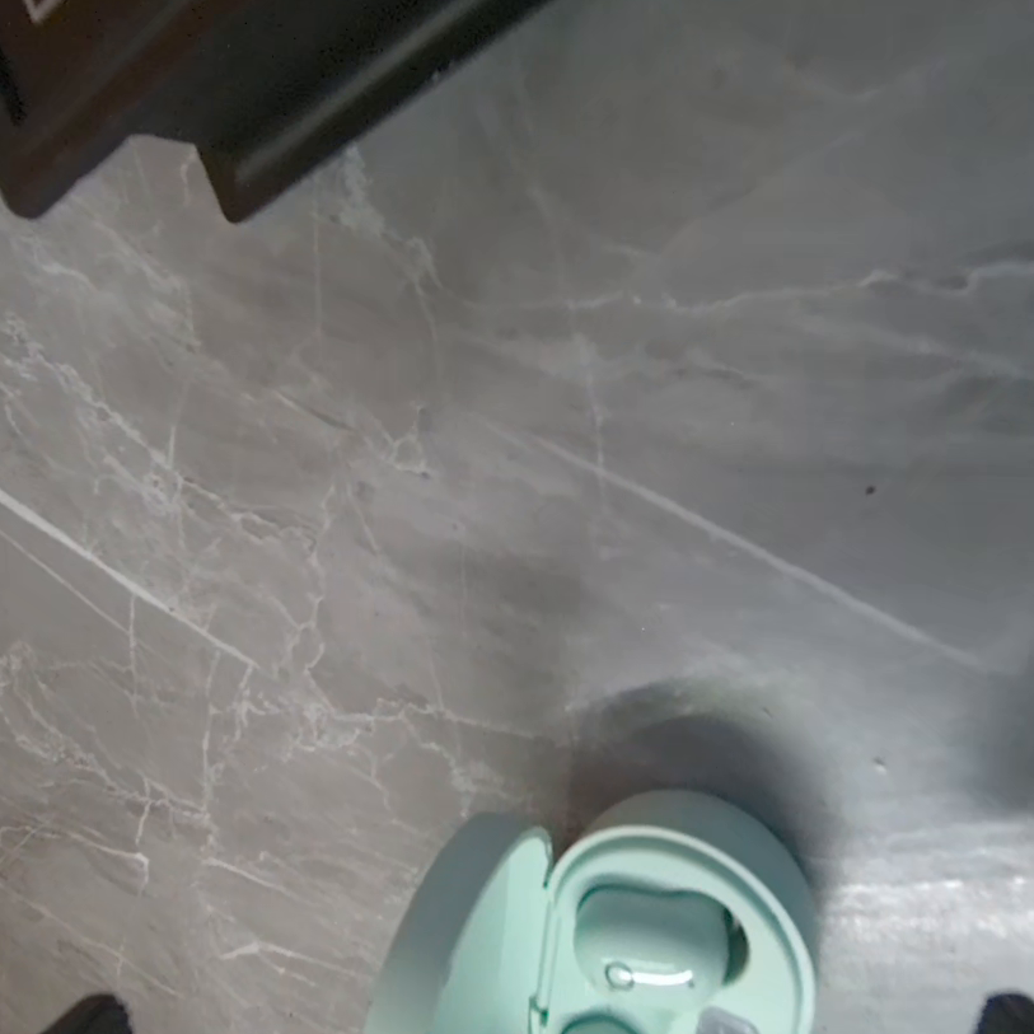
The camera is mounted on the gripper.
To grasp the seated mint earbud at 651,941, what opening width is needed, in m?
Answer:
0.014
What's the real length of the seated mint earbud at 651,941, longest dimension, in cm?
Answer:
2.0
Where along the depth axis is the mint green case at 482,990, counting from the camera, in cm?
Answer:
11.2
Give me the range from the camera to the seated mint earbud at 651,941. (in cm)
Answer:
11.3
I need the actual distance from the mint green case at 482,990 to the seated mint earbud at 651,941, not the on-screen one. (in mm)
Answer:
23
